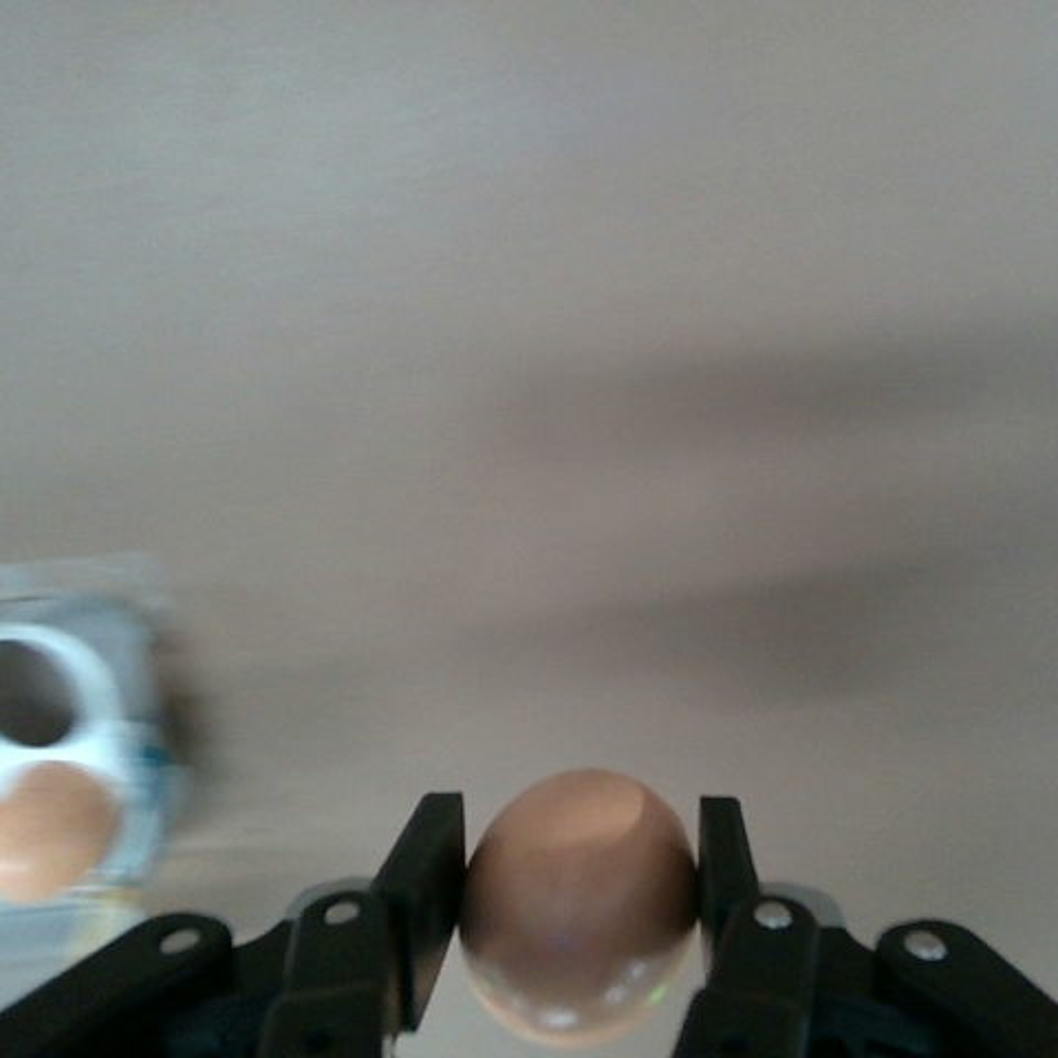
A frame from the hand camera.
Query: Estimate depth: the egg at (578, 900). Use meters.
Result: 0.131
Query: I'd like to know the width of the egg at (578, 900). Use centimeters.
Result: 3.8
